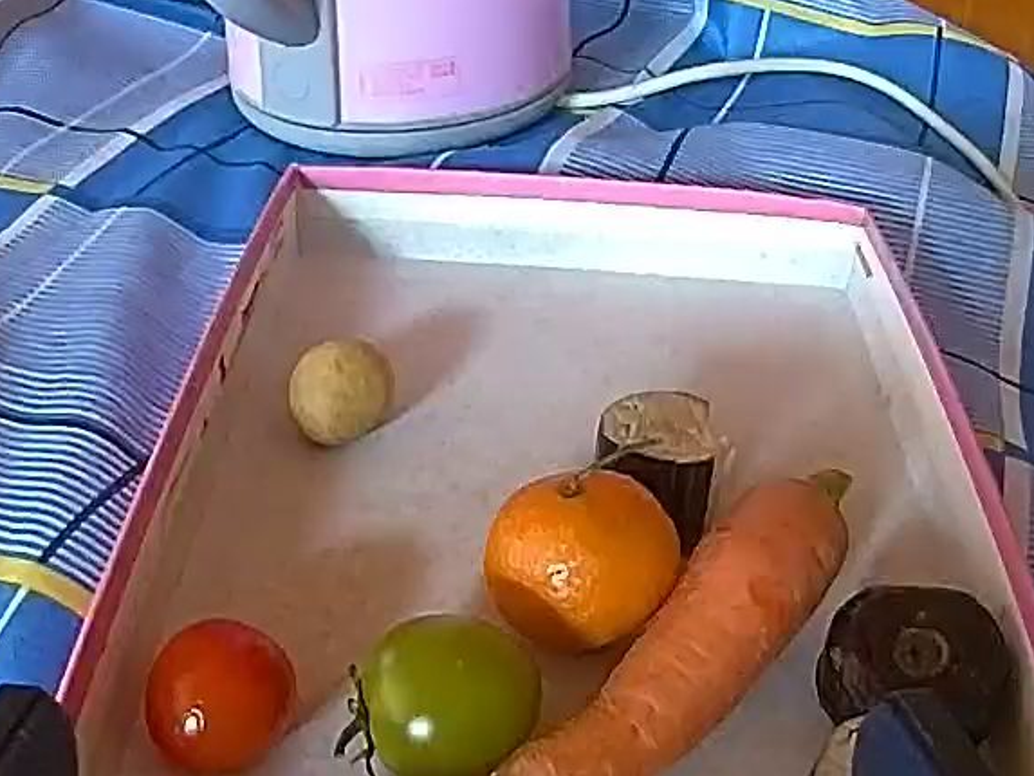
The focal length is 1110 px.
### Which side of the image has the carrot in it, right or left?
right

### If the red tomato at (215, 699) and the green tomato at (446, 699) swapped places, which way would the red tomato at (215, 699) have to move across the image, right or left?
right

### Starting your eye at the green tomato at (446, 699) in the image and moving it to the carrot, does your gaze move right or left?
right

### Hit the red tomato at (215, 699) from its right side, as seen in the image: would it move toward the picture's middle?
no

